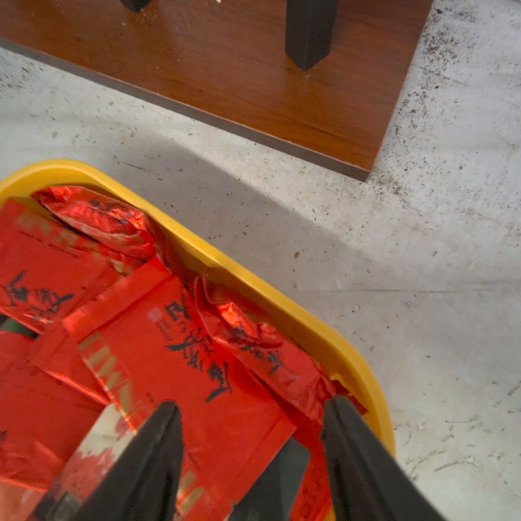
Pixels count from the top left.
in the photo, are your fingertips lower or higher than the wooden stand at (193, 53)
lower
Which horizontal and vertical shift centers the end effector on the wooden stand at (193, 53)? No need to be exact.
left 49 millimeters, up 101 millimeters
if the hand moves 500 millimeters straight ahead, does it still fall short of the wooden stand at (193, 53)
no
